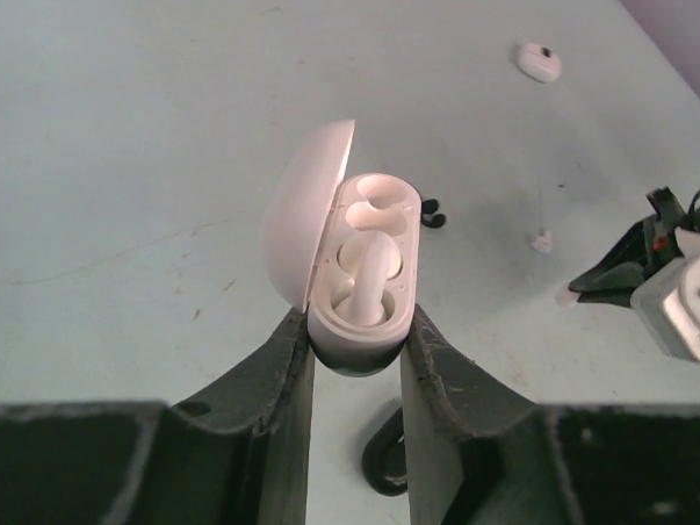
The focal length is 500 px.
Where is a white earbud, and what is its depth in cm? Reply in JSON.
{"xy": [361, 308], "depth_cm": 11.1}
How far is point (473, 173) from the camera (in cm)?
49.1
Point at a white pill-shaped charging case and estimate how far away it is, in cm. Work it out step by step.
Pixel: (340, 229)
Opposite edges: (262, 242), (416, 252)
Apparent span = √((416 − 262)² + (252 − 242)²) = 154 px
Actual span ≈ 3.9 cm
Depth = focal length × actual span ÷ apparent span = 500 × 3.9 ÷ 154 = 12.7 cm
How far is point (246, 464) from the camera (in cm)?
6.0
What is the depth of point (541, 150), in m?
0.54
